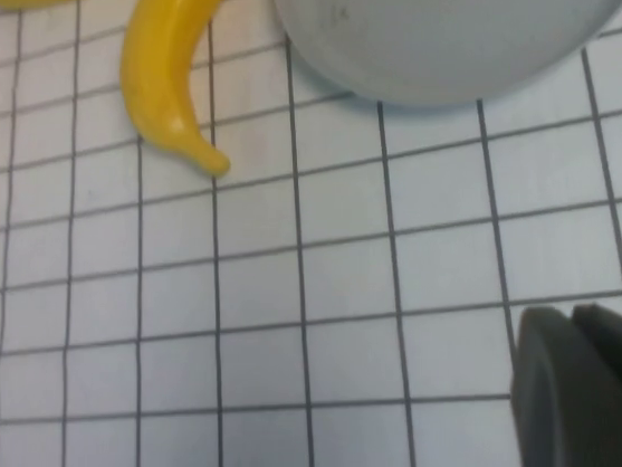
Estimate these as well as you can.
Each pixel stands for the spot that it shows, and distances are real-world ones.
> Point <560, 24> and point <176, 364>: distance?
25.2 cm.
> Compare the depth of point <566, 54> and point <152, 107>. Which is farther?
Point <152, 107>.
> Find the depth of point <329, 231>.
33.9 cm.
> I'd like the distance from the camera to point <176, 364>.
35.7 cm.
